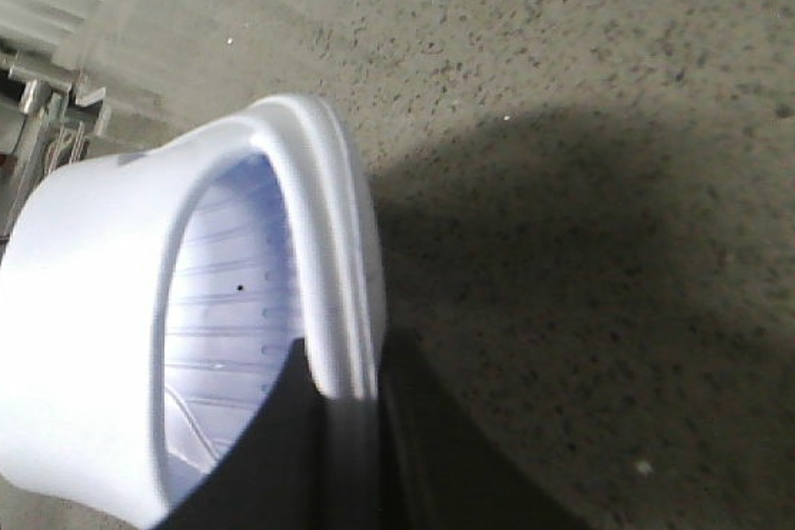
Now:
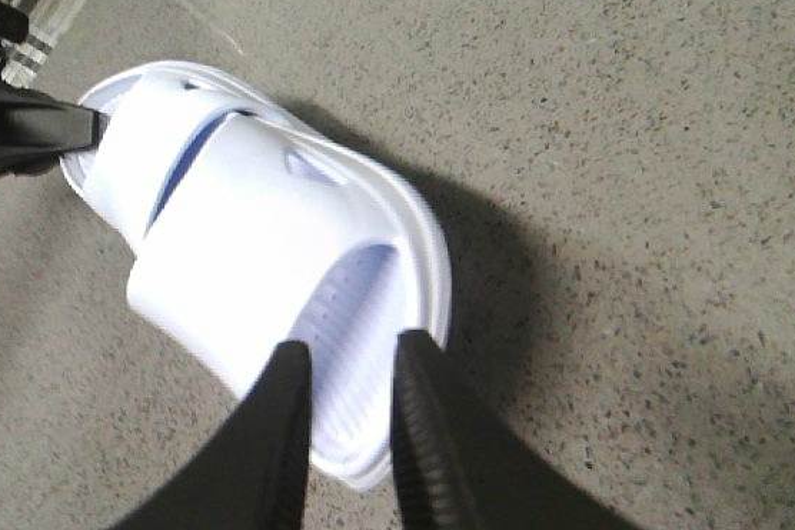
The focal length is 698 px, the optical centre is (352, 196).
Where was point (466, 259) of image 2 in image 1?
[398, 243]
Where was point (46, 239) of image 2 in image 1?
hidden
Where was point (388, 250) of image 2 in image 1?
moved
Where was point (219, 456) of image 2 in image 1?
on the gripper
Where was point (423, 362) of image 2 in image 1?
on the gripper
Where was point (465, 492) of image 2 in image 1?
on the gripper
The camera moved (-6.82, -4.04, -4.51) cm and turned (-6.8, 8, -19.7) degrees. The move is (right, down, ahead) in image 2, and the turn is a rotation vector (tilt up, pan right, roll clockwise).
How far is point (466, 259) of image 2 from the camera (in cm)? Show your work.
Match in image 1: (398, 243)
Lens distortion: small
Without the rotation = (398, 243) rotated by (6.8, -8, 19.7) degrees = (298, 158)
Disparity in x = 298 - 466 = -168 px
Pixels from centre = 298 - 352 = -54 px
Depth = (focal length · move right - pixels from centre · move ahead) / disparity = (698 · (-6.82) - (-54) · (-4.51)) / (-168) = (-4760.36 - 243.54) / (-168) = -5003.9 / (-168) = 29.8 cm
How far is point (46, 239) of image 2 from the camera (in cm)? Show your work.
Match in image 1: hidden, so can't triangulate
Depth ≈ 57.6 cm
